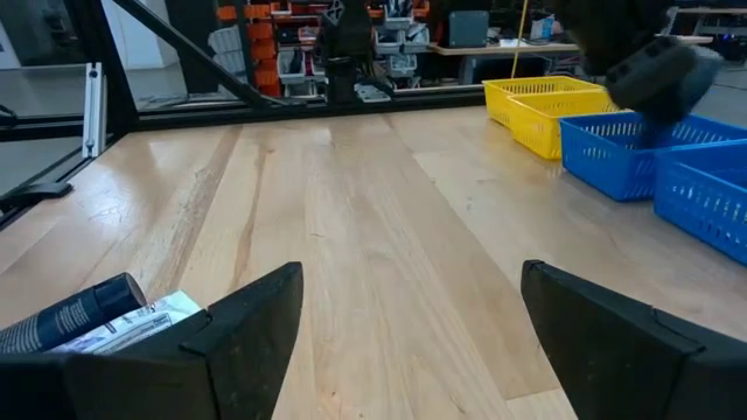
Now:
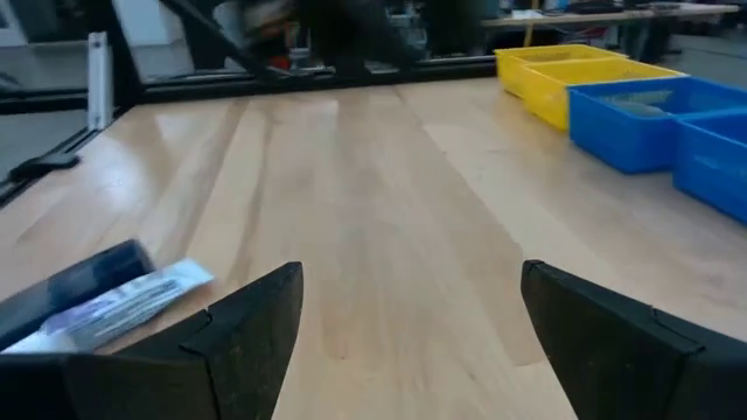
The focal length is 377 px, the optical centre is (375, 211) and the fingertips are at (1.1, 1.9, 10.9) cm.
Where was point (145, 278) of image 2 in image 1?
[137, 313]
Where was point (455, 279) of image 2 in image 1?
[444, 310]
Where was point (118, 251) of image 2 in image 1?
[109, 285]
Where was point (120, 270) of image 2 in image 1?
[112, 304]
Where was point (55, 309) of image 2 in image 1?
[44, 347]
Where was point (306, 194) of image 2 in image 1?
[298, 223]
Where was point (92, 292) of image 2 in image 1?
[83, 328]
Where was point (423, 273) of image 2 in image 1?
[412, 305]
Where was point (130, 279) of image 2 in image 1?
[121, 314]
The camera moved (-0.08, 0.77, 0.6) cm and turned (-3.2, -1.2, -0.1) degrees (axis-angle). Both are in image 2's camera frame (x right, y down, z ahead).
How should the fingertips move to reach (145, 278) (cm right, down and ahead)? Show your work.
Same point in image 1: (137, 313)
Lens distortion: small, but the shift is too small to rely on once the turn is undone
Estimated depth ~ 22.5 cm
Right of the camera ~ -13.9 cm
Down from the camera ~ 4.0 cm
Offset = (right, down, depth) - fingertips = (-13.9, 4.0, 22.5) - (1.1, 1.9, 10.9) = (-15.0, 2.1, 11.6) cm
If I closed now, would that point be between the fingertips? no
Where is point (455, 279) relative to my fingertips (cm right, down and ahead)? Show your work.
Same point in image 1: (444, 310)
Lens distortion: small
Without the rotation = (444, 310) rotated by (3.2, 1.2, 0.1) degrees = (451, 288)
Disparity in y = 288 - 279 = 9 px, too small to triangulate
Estimated depth ~ 24.3 cm
Right of the camera = (x - centre x) * depth / focal length = (455 - 375) * 24.3 / 377 = 5.2 cm
Down from the camera = (y - centre y) * depth / focal length = (279 - 211) * 24.3 / 377 = 4.4 cm
Offset = (right, down, depth) - fingertips = (5.2, 4.4, 24.3) - (1.1, 1.9, 10.9) = (4.1, 2.5, 13.4) cm
If I closed now, would that point be between the fingertips? no
